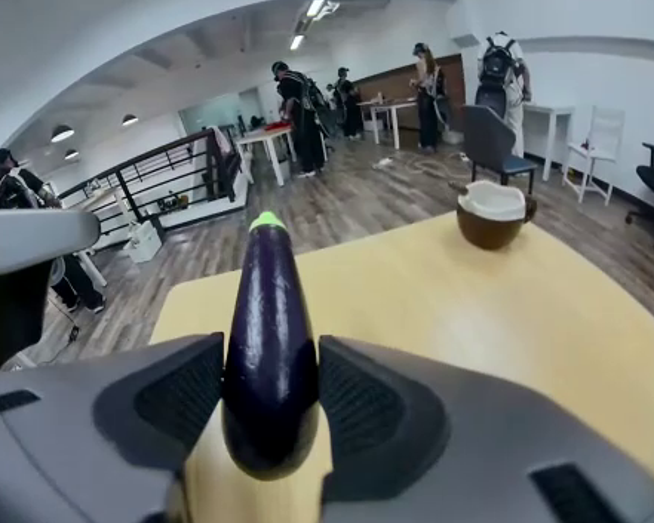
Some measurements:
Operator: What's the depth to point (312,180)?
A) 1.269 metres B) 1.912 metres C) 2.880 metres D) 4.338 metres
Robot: C)
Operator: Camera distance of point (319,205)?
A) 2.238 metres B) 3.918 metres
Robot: A)
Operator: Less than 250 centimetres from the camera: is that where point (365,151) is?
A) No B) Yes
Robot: A)
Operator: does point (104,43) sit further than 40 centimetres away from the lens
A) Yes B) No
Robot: A)
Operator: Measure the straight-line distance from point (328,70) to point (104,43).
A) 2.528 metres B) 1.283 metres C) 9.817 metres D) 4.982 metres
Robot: D)
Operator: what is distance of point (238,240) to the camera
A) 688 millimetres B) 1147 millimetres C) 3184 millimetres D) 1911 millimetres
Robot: D)
